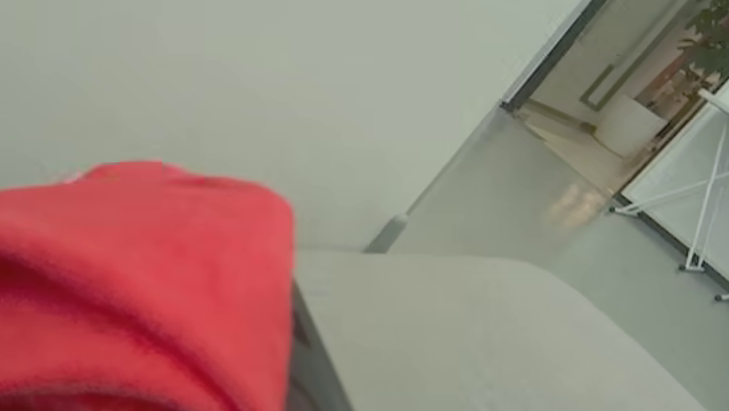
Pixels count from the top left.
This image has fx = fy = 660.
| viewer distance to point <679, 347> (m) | 2.7 |
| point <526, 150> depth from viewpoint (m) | 4.0 |
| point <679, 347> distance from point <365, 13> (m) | 2.3 |
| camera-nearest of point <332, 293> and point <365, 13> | point <332, 293> |
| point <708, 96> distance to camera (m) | 3.7 |
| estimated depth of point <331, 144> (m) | 1.0 |
